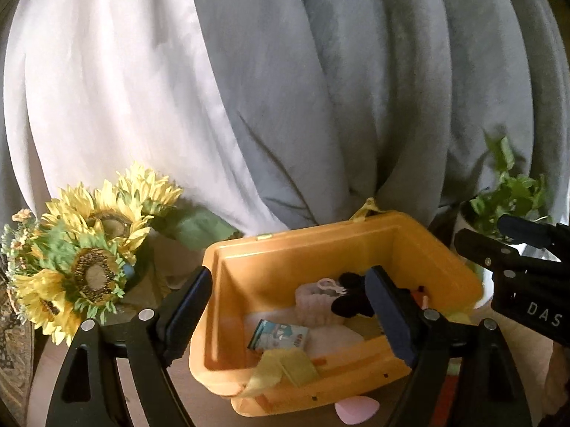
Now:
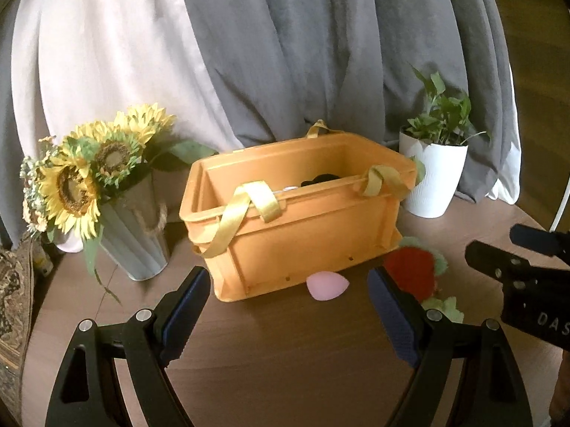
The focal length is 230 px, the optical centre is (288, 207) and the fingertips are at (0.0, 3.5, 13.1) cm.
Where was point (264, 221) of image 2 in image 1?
[297, 386]
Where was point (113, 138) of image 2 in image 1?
[92, 244]
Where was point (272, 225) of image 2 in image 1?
[306, 388]
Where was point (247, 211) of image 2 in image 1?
[280, 382]
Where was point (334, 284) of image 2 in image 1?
[364, 409]
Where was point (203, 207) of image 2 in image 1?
[220, 322]
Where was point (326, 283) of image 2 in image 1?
[356, 408]
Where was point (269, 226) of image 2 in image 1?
[302, 389]
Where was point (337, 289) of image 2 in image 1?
[367, 413]
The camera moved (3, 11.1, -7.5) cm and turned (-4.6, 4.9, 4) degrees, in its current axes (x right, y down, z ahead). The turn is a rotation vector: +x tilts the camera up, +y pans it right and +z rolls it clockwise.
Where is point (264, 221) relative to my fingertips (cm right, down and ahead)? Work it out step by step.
Same point in image 1: (297, 386)
Lens distortion: too large to triangulate
Depth ≈ 22.5 cm
Right of the camera = (x - centre x) * depth / focal length = (264 - 288) * 22.5 / 230 = -2.3 cm
Down from the camera = (y - centre y) * depth / focal length = (221 - 207) * 22.5 / 230 = 1.4 cm
From the fingertips = (right, down, depth) - fingertips = (-2.3, 1.4, 22.5) - (0.0, 3.5, 13.1) = (-2.3, -2.1, 9.4) cm
Is that point where the fingertips would close? no
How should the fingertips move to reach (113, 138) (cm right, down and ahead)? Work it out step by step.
Same point in image 1: (92, 244)
Lens distortion: too large to triangulate
Depth ≈ 20.0 cm
Right of the camera ≈ -20.3 cm
Down from the camera ≈ -7.9 cm
From the fingertips = (right, down, depth) - fingertips = (-20.3, -7.9, 20.0) - (0.0, 3.5, 13.1) = (-20.3, -11.4, 6.9) cm
Is that point where the fingertips would close? no
